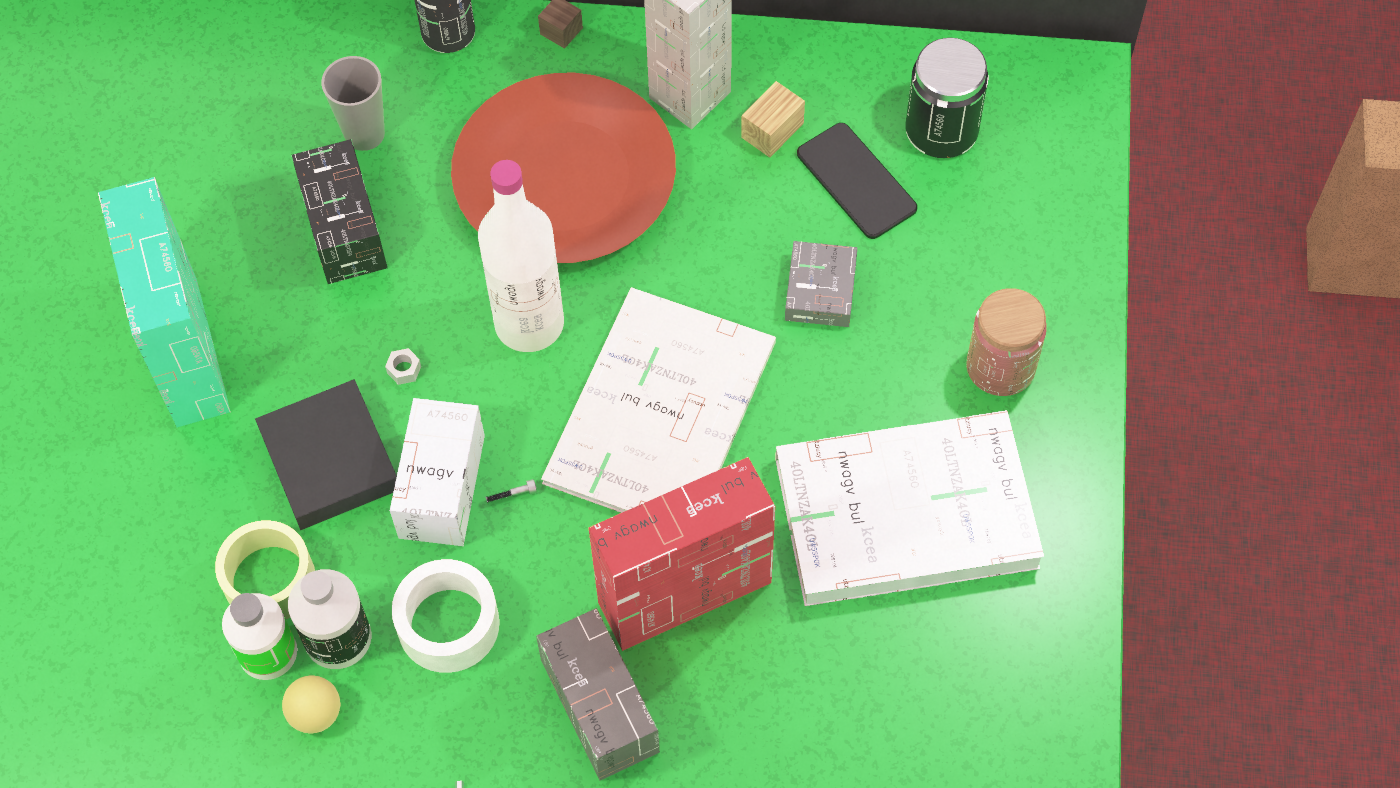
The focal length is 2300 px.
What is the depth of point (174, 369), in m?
2.339
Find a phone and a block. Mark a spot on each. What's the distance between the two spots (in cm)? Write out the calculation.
Phone: at (857, 180), depth ≈ 256.6 cm
Block: at (773, 119), depth ≈ 255.9 cm
Difference across the image ≈ 11.6 cm
Depth difference = 256.6 - 255.9 = 0.7 cm
Total distance = √(difference across the image² + depth difference²) = √(11.6² + 0.7²) = 11.6 cm
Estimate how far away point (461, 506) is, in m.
2.338
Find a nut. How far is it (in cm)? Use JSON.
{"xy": [406, 374], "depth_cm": 245.1}
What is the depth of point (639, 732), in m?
2.212
